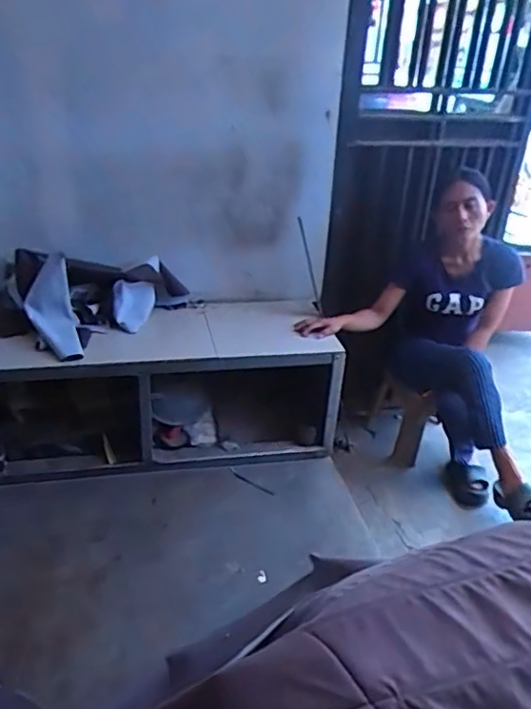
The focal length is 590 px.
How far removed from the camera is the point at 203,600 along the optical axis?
1.432m

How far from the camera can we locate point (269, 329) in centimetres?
191.3

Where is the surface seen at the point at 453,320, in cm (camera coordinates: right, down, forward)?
(63.0, -11.4, 201.3)

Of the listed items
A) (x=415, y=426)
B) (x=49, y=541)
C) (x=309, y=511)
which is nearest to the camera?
(x=49, y=541)

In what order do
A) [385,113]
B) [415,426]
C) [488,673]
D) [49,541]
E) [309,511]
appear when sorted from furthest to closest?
1. [415,426]
2. [385,113]
3. [309,511]
4. [49,541]
5. [488,673]

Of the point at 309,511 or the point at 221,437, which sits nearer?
the point at 309,511

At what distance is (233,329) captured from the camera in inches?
75.46

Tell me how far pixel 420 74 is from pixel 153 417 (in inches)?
58.53

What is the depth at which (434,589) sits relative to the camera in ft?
2.068

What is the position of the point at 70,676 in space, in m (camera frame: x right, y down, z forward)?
(-0.423, 0.698, 1.249)

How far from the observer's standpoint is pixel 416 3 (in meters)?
2.027

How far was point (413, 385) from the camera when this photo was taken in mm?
2180

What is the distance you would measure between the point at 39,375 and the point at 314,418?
83.1 centimetres

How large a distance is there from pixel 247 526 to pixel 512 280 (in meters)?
1.149

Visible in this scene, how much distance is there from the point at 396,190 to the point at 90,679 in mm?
1628

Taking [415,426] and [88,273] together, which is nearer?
[88,273]

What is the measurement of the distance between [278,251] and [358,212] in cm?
29.0

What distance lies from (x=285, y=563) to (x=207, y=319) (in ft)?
2.748

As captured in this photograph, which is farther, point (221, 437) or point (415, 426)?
point (415, 426)

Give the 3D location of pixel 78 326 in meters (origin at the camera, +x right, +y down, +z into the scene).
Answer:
(-0.556, -0.082, 1.735)

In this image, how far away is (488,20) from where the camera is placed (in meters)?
1.973

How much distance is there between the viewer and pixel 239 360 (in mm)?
1709

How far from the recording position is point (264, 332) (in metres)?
1.887
